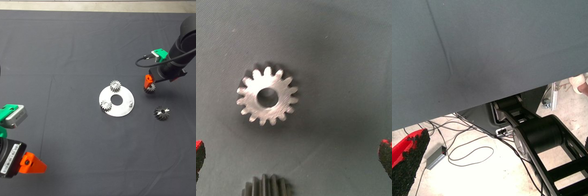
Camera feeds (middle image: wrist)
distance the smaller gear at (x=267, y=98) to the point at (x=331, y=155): 4 inches
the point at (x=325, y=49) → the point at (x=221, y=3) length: 3 inches
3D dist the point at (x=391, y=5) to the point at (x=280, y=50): 3 inches
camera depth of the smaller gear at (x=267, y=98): 5 inches
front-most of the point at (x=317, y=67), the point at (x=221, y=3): The point at (x=221, y=3)
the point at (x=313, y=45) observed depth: 5 inches
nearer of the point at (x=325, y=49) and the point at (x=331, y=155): The point at (x=325, y=49)
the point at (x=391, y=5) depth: 5 inches
